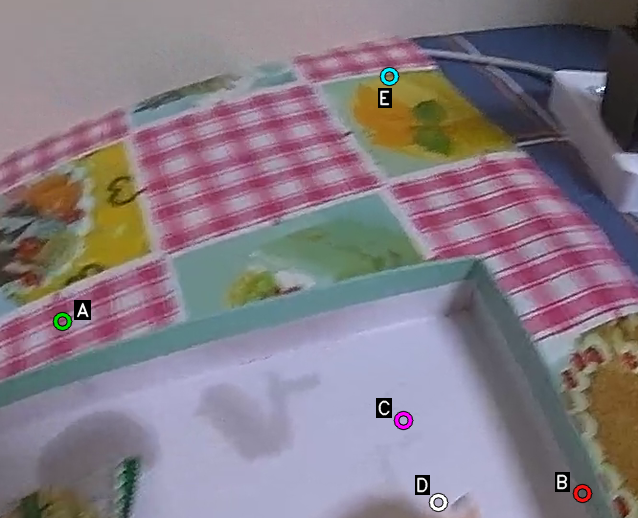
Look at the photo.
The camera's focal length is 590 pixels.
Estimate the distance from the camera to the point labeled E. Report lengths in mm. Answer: That's 409mm.
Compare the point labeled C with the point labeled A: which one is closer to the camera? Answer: Should be the point labeled C.
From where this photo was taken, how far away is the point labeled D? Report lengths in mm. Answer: Depth: 194mm.
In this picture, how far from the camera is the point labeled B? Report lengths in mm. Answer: Maybe 174mm.
